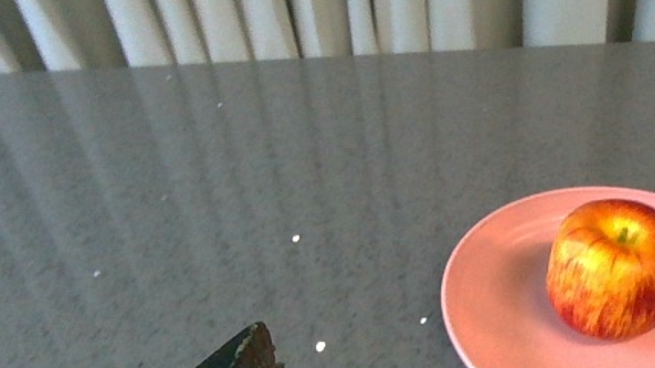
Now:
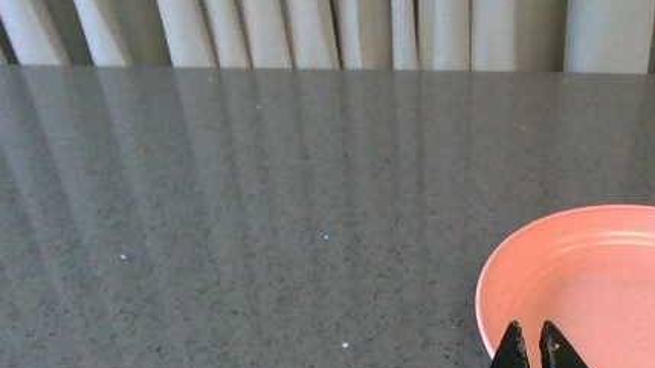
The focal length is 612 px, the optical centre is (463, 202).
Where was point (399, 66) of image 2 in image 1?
[358, 52]
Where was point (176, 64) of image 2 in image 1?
[132, 64]
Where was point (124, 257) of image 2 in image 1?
[97, 274]
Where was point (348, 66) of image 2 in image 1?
[308, 55]
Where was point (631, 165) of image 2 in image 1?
[590, 142]
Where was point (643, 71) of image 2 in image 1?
[601, 40]
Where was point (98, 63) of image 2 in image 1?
[51, 68]
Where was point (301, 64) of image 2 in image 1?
[260, 56]
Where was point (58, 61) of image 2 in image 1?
[10, 69]
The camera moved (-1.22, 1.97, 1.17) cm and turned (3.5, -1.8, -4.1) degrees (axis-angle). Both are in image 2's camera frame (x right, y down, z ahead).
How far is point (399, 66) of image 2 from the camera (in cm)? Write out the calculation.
Match in image 1: (358, 52)
Lens distortion: small
Corrected for the turn = (358, 52) rotated by (-3.5, 1.8, 4.1) degrees = (388, 85)
Parallax in y = 85 - 66 = 19 px
Pixels from centre = 85 - 202 = -117 px
Depth = (focal length * move down - pixels from centre * move ahead) / parallax = (612 * 1.97 - (-117) * 1.17) / 19 = (1205.64 - (-136.89)) / 19 = 1342.53 / 19 = 70.7 cm
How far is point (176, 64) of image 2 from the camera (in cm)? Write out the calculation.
Match in image 1: (132, 64)
Lens distortion: small
Corrected for the turn = (132, 64) rotated by (-3.5, 1.8, 4.1) degrees = (169, 83)
Parallax in y = 83 - 64 = 19 px
Pixels from centre = 83 - 202 = -119 px
Depth = (focal length * move down - pixels from centre * move ahead) / parallax = (612 * 1.97 - (-119) * 1.17) / 19 = (1205.64 - (-139.23)) / 19 = 1344.87 / 19 = 70.8 cm
